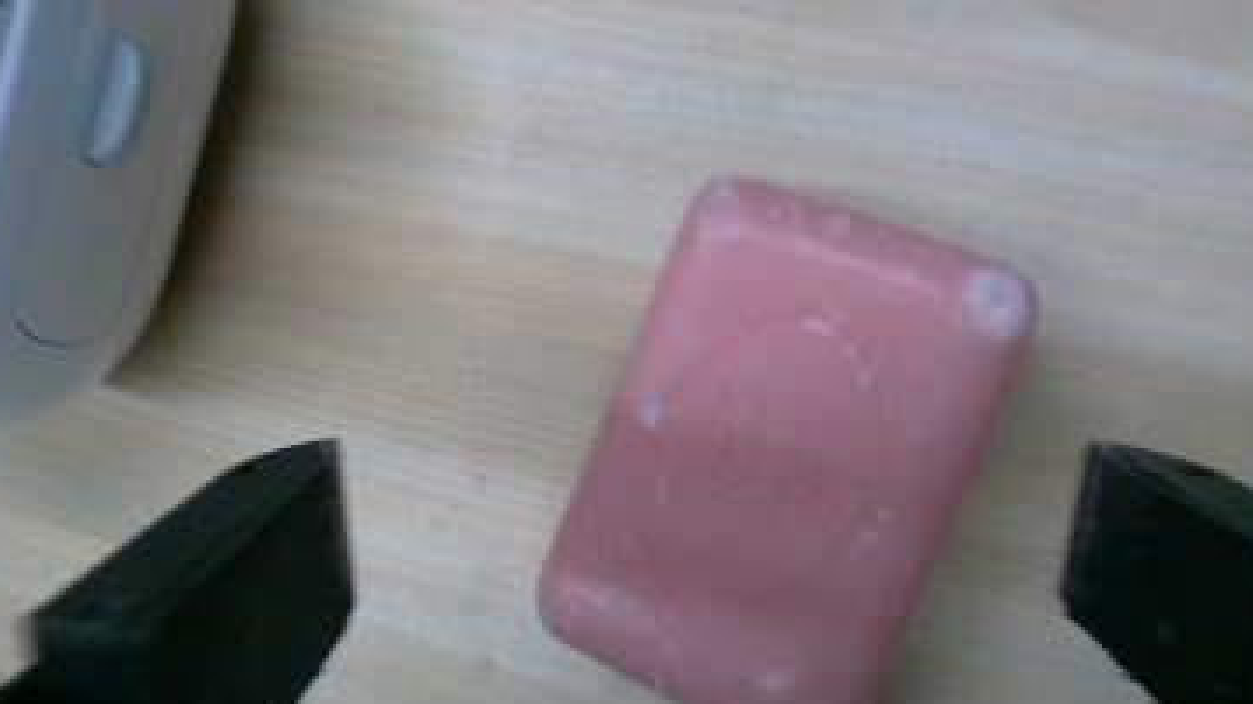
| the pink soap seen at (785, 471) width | 2.0 in |
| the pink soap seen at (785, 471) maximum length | 2.9 in |
